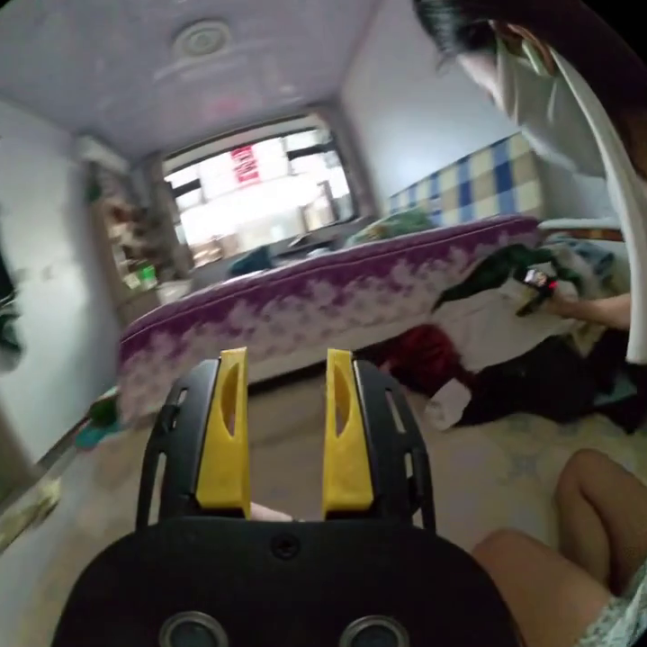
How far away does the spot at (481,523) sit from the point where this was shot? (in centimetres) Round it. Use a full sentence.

Seen from the camera, the spot at (481,523) lies at a depth of 42 centimetres.

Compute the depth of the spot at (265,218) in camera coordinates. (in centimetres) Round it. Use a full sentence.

The distance from the camera to the spot at (265,218) is 411 centimetres.

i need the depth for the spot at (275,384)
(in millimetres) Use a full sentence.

The z-distance from the camera to the spot at (275,384) is 1195 millimetres.

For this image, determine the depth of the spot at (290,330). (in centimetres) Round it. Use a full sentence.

Measured from the camera, the spot at (290,330) is 105 centimetres away.

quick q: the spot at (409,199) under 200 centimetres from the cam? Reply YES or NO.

NO

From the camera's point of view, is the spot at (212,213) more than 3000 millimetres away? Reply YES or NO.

YES

